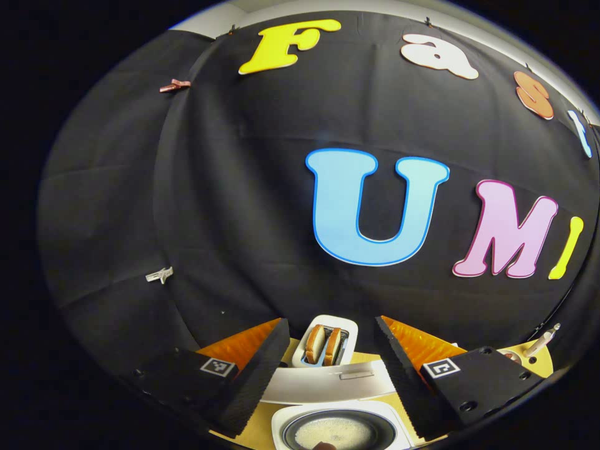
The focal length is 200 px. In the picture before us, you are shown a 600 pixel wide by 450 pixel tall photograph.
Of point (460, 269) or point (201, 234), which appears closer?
point (460, 269)

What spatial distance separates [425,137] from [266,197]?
0.43m

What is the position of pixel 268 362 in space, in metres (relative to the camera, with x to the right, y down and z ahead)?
(-0.023, 0.092, 0.092)

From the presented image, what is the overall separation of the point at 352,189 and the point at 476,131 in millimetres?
373

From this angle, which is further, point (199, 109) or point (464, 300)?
point (199, 109)

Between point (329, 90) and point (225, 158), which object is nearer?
point (329, 90)

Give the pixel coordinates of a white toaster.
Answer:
(326, 344)

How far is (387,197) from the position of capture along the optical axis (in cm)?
42.0

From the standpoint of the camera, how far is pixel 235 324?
0.66 m

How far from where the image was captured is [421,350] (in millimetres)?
75

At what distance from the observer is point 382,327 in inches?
4.54

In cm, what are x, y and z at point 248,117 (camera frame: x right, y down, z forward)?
(-15.3, -33.1, 46.4)

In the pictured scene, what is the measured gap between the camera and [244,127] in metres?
0.48

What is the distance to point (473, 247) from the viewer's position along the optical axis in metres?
0.36

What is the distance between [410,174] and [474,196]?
18.0 centimetres

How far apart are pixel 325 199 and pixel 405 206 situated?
0.629ft

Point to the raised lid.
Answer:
(329, 386)

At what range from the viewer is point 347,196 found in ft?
1.47

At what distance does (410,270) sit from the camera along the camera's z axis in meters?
0.44
